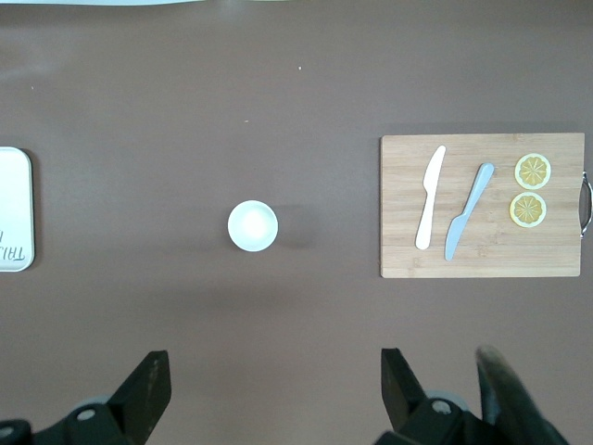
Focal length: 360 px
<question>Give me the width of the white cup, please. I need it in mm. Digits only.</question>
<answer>74</answer>
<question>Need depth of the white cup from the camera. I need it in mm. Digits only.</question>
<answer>538</answer>
